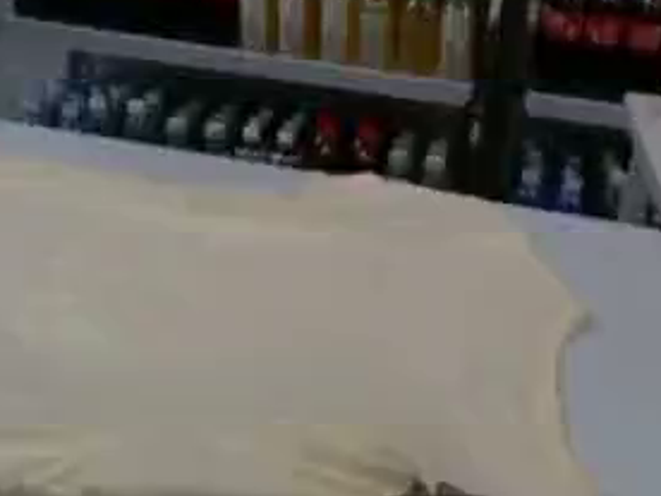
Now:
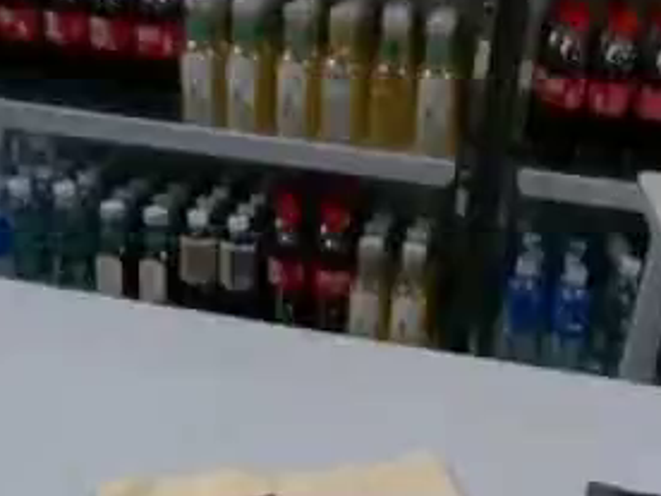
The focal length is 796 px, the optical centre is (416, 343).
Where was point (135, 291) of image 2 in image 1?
hidden
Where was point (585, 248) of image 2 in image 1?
[581, 162]
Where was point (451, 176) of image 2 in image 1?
[468, 98]
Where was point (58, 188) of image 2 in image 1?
[130, 106]
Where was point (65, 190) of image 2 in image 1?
[136, 108]
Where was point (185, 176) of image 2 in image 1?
[235, 98]
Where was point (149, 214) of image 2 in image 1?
[209, 129]
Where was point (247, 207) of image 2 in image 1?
[292, 124]
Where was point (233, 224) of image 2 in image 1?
[281, 138]
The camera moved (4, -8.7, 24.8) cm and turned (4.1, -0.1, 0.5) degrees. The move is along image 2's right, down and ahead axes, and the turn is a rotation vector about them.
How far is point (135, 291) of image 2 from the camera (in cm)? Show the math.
In image 1: hidden, so can't triangulate
Estimated depth ≈ 136.2 cm
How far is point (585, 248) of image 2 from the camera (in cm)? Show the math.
In image 1: (581, 162)
Lens distortion: small
Without the rotation = (581, 162) rotated by (-4.1, 0.1, -0.5) degrees = (579, 220)
Shift in y = 220 - 248 = -28 px
Pixels from centre = 220 - 343 = -123 px
Depth = (focal length · move down - pixels from centre · move ahead) / shift = (796 · (-8.7) - (-123) · 24.8) / (-28) = (-6925.2 - (-3050.4)) / (-28) = -3874.8 / (-28) = 138.4 cm
